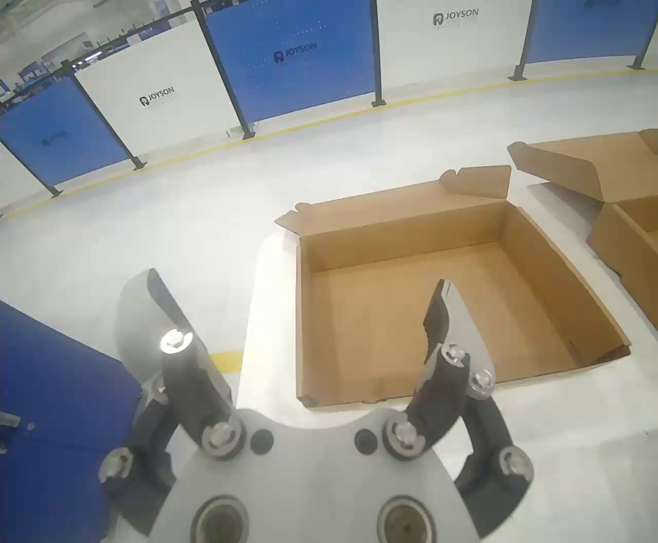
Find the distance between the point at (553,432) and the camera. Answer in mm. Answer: 227 mm
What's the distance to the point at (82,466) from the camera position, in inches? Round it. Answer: 32 in
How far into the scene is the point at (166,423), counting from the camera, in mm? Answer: 83 mm
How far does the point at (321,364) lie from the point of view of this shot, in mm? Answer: 321 mm
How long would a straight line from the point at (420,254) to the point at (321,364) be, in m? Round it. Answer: 0.23 m
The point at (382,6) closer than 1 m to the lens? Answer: no
